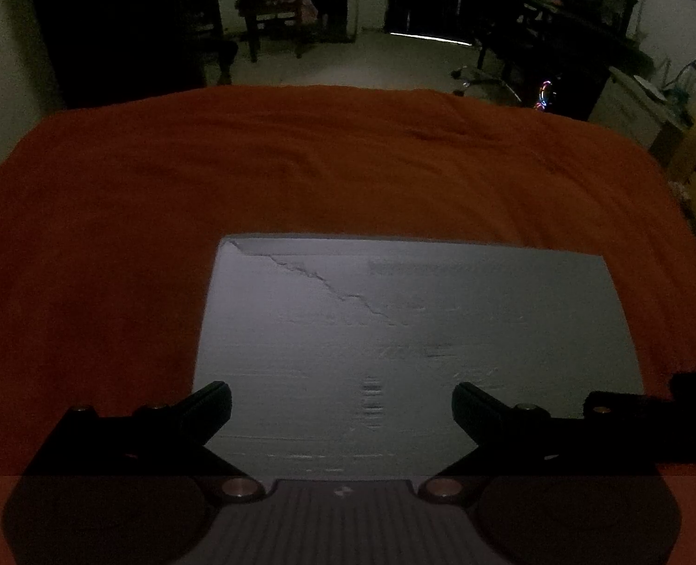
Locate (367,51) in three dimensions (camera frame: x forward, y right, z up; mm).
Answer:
(2061, 150, 1639)

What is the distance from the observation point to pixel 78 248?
1.357 ft

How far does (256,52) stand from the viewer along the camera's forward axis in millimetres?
1988

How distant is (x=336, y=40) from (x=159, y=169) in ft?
7.737

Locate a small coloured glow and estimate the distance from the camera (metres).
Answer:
(542,98), 1.120 metres

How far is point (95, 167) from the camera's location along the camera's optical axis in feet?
1.714

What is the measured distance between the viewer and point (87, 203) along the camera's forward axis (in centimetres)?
46.7

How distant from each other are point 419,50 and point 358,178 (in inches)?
91.73

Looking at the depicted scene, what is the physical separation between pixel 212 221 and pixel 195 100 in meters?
0.406

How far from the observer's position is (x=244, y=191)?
47.2 centimetres

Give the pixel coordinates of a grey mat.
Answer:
(410, 335)

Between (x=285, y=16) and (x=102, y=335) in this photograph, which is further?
(x=285, y=16)

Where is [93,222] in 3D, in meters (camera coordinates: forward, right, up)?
(0.442, -0.406, 0.103)

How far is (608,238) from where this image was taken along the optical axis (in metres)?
0.467

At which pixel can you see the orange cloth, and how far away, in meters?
[298, 167], 0.506 meters

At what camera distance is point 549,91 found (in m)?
1.064

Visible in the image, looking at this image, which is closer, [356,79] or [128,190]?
[128,190]

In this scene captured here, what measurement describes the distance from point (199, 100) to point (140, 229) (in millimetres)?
387

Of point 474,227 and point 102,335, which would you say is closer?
point 102,335

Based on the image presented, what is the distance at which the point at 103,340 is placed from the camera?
338 millimetres
